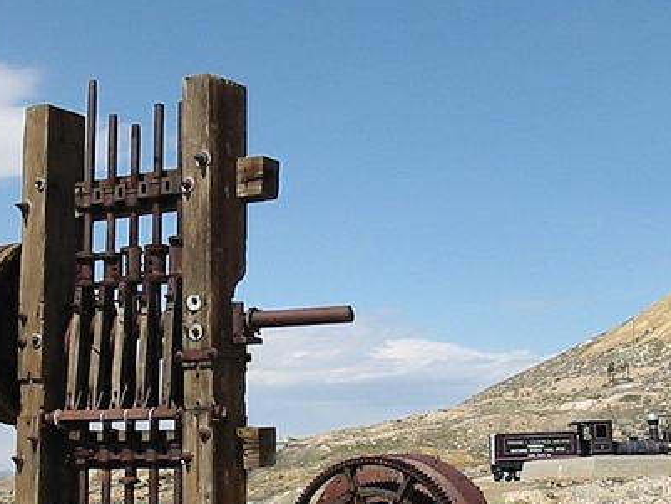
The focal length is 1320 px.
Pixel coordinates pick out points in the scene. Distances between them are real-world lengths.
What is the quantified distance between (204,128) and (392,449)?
52.0 metres

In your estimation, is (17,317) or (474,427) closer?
(17,317)

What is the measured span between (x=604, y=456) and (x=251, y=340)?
105 feet

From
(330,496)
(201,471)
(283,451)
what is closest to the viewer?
(201,471)

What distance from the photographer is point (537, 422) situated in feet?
242

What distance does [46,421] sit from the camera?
10308mm

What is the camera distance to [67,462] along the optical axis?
34.4 feet

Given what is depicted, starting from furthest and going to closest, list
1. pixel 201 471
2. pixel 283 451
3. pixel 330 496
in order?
1. pixel 283 451
2. pixel 330 496
3. pixel 201 471

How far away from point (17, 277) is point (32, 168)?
3.12 ft

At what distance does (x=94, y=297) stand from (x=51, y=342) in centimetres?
51

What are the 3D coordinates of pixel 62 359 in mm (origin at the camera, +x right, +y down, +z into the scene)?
(-2210, 865, 10540)

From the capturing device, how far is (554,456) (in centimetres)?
4225

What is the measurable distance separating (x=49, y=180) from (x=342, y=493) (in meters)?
4.71

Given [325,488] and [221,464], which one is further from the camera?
[325,488]

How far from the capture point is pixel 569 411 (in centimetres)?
7744

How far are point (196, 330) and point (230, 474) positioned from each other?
1.09 m

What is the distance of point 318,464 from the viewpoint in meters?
57.0

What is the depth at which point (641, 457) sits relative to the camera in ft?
127

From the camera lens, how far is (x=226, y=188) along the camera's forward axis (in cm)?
999

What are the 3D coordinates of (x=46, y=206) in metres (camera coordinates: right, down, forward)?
(-2.34, -0.37, 10.56)

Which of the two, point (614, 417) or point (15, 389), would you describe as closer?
point (15, 389)

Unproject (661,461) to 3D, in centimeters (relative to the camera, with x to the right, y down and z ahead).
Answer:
(946, 609, 3865)

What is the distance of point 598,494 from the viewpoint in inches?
1198
